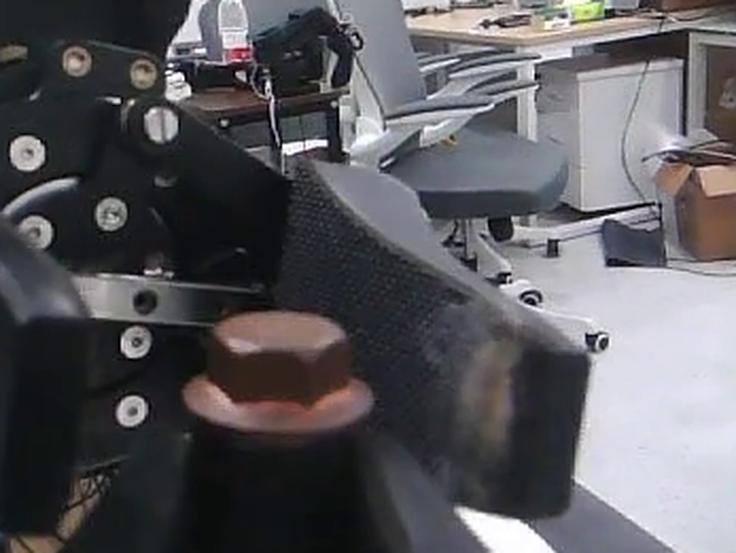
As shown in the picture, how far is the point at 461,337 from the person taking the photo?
14.6 cm

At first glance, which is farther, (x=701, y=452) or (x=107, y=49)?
(x=701, y=452)

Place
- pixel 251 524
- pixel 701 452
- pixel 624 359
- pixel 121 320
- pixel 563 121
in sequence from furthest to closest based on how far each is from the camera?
1. pixel 563 121
2. pixel 624 359
3. pixel 701 452
4. pixel 121 320
5. pixel 251 524

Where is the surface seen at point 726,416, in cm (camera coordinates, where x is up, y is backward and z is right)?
(-31.1, -245.5, 79.7)

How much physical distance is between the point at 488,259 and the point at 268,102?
43.25 inches

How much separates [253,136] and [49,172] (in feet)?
6.639

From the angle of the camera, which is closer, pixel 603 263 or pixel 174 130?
pixel 174 130

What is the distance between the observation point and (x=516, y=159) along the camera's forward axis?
2882mm

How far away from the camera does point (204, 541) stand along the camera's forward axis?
10.9cm

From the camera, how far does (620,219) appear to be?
150.39 inches

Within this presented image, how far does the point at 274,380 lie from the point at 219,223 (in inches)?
3.60

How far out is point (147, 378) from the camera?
0.191m

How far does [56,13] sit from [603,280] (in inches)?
128.04

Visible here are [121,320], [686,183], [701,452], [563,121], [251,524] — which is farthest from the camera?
[563,121]

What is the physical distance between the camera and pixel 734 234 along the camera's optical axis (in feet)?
11.111

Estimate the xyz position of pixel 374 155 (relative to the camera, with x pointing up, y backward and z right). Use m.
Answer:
(0.309, -2.655, 0.016)

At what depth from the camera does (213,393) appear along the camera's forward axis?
0.363 feet

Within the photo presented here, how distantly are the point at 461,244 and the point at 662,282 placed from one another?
2.447 ft

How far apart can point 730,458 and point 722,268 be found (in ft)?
3.973

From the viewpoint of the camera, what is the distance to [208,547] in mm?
108

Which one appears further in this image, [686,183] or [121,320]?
[686,183]

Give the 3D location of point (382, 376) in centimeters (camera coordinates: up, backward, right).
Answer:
(-1.5, -16.0, 0.2)

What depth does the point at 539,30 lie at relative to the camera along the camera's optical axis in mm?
3615
